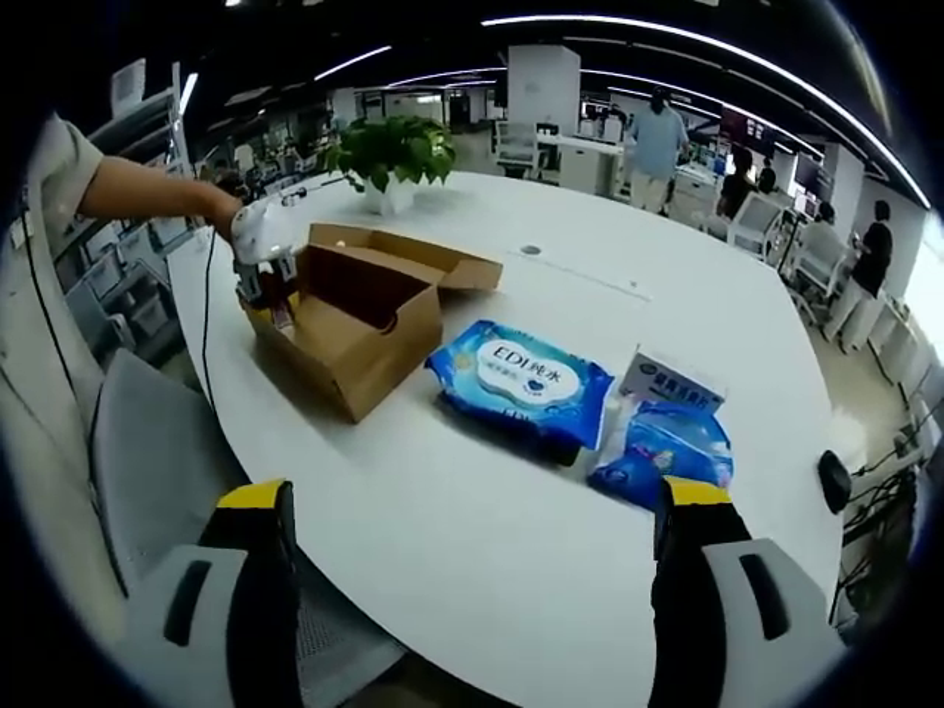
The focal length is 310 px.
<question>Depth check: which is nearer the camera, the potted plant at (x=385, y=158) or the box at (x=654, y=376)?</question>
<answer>The box.</answer>
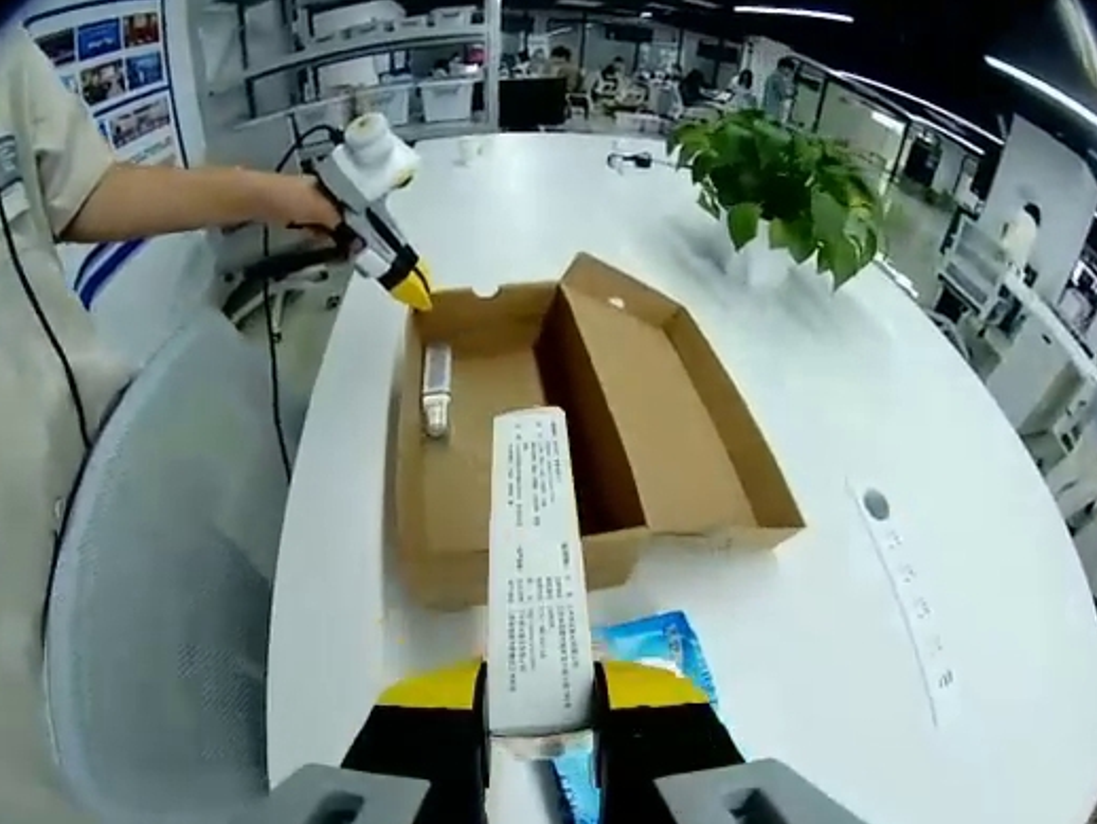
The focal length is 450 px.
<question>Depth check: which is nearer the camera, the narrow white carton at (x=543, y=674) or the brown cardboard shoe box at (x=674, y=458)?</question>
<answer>The narrow white carton.</answer>
